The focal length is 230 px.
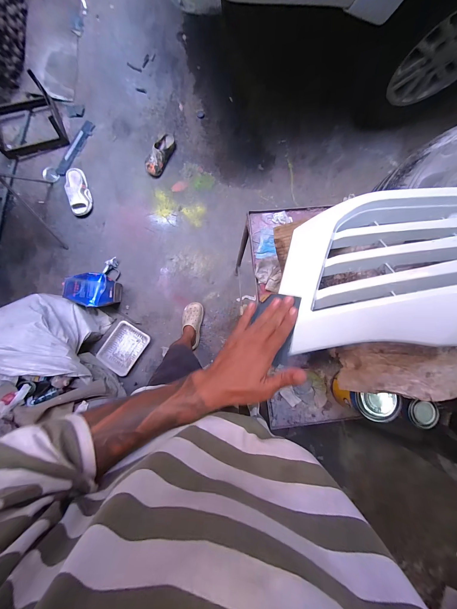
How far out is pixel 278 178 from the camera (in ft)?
4.672

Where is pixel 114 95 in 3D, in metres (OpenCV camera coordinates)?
(-0.691, -1.268, 1.424)

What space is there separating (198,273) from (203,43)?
1499 mm

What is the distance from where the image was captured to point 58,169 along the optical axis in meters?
1.357

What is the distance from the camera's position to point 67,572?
134mm

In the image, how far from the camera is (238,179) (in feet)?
4.675

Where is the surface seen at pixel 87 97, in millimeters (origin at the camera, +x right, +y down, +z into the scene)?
(-850, -1245, 1412)

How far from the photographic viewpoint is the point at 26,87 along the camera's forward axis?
1381 mm

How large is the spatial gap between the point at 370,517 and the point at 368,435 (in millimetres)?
443

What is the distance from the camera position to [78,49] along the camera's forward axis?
1.446 m

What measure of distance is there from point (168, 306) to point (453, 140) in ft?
4.053

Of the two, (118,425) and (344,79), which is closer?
(118,425)

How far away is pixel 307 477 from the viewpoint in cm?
28.4

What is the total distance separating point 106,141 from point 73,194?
1.297 ft

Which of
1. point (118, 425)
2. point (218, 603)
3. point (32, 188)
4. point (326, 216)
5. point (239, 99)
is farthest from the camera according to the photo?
point (239, 99)

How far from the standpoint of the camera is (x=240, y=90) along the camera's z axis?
1.476 metres

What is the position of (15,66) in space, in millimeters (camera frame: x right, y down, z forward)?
(-1220, -1364, 1346)

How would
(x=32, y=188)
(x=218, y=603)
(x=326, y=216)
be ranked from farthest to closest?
(x=32, y=188), (x=326, y=216), (x=218, y=603)

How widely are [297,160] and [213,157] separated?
51.4 cm

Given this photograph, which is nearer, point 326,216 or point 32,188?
point 326,216

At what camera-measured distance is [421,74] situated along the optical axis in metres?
1.170

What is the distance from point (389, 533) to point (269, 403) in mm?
1378

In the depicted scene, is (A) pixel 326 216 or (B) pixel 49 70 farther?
(B) pixel 49 70
